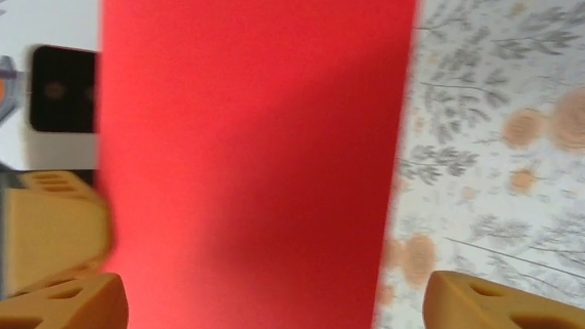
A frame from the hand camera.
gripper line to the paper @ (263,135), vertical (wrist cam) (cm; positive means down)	-3
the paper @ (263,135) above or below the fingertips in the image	above
